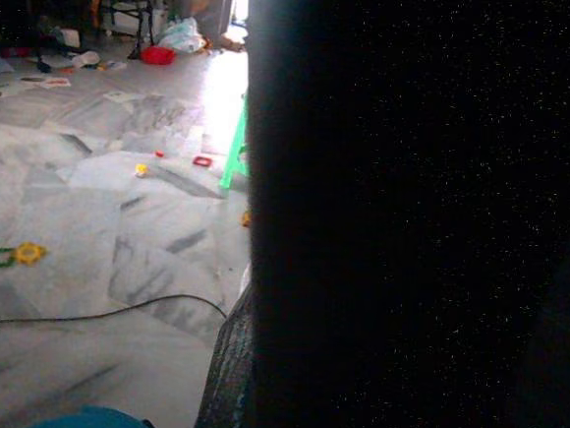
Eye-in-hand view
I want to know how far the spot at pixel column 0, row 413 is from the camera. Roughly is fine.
About 32 inches.
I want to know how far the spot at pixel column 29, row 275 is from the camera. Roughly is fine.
About 42 inches.
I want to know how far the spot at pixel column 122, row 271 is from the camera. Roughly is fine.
About 44 inches.
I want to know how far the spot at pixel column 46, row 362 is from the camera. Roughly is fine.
About 35 inches.
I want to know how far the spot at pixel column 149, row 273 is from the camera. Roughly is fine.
About 45 inches.
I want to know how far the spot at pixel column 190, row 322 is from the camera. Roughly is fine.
About 41 inches.
